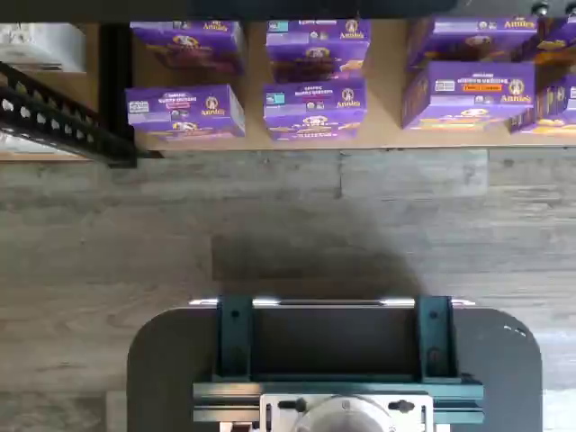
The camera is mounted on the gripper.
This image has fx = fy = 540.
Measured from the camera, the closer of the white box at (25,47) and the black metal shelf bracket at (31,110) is the black metal shelf bracket.
